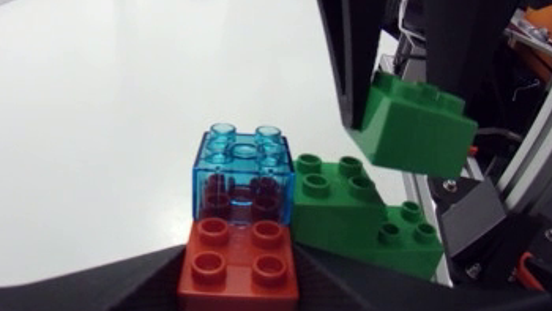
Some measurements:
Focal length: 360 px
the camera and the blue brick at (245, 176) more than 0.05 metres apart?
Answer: yep
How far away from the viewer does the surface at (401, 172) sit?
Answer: approximately 36.9 centimetres
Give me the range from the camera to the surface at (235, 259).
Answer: approximately 9.8 centimetres
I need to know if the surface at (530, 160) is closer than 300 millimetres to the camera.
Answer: yep
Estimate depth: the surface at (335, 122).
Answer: approximately 42.4 centimetres
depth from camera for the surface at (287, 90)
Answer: approximately 46.3 centimetres
